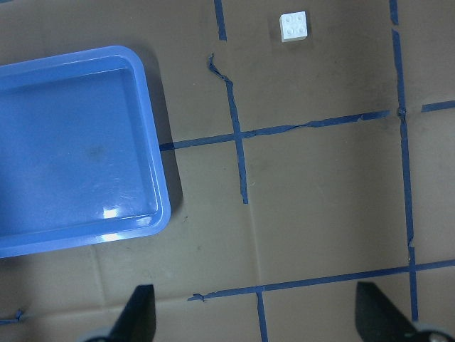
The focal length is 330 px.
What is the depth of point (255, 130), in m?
0.481
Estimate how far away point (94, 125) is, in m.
0.483
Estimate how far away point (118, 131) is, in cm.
48.4
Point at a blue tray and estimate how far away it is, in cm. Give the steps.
Pixel: (82, 182)
Opposite edges: (58, 56), (86, 244)
Span in the image = √((86 - 58)² + (244 - 56)²) = 190 px
Real span ≈ 26.3 cm
Distance from the camera = focal length · real span / span in the image = 330 · 26.3 / 190 = 45.7 cm
